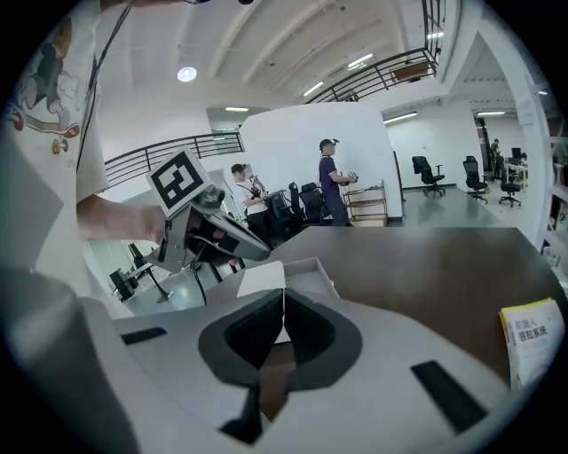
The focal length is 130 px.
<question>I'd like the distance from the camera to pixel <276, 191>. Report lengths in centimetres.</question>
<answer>Around 383.7 centimetres.</answer>
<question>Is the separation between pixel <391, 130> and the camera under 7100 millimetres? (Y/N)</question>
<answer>Y</answer>
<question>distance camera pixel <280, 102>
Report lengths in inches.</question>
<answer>Roughly 180.7 inches from the viewpoint.</answer>
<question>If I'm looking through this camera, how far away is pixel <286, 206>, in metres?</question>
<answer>Depth: 3.360 metres.</answer>
